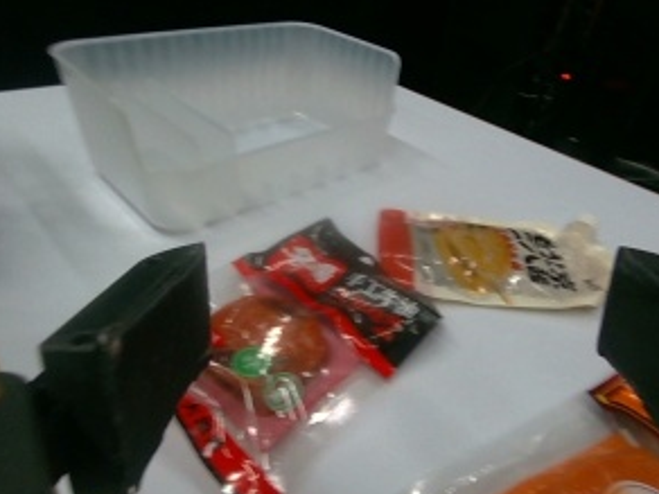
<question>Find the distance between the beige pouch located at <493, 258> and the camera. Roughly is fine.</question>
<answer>Estimated at 31 cm.</answer>
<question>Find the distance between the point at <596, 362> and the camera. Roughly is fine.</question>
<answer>Estimated at 26 cm.</answer>
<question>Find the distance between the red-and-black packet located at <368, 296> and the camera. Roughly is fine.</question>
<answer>Estimated at 27 cm.</answer>
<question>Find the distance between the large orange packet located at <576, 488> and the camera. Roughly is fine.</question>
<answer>Estimated at 19 cm.</answer>
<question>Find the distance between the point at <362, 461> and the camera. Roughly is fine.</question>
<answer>Estimated at 21 cm.</answer>
